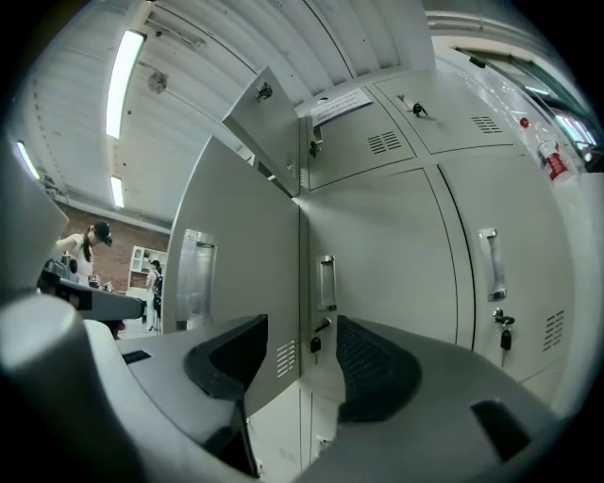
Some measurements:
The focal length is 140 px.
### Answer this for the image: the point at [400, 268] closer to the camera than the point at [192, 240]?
No.

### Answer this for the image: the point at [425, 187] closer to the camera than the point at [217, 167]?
No.

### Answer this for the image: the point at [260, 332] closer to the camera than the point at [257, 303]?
Yes.

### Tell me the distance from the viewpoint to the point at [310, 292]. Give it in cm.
29.0

